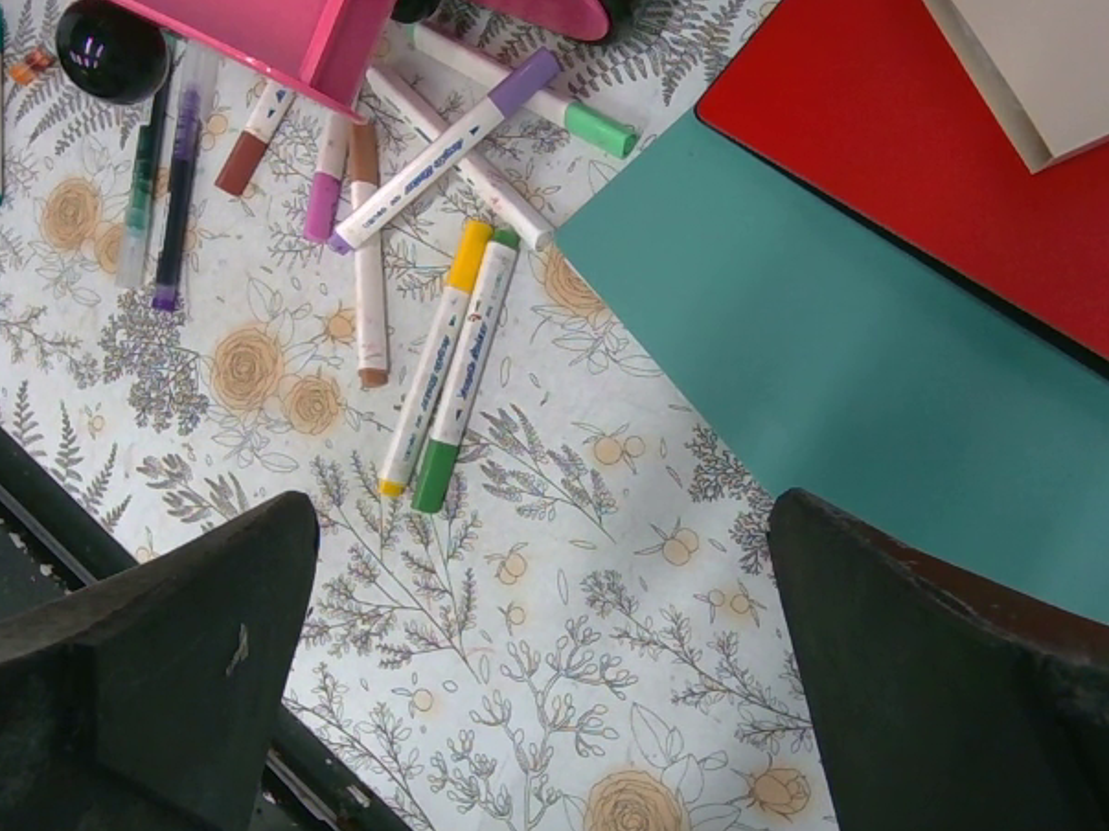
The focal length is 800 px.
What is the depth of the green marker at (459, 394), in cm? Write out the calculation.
True size ≈ 12.4 cm
Endpoints: (423, 512), (509, 231)
Size in pixels = √((509 - 423)² + (512 - 231)²) = 294 px
Distance from the camera = focal length · true size / size in pixels = 800 · 12.4 / 294 = 33.7 cm
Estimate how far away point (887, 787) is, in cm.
9.8
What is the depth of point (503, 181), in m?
0.339
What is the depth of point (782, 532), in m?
0.141
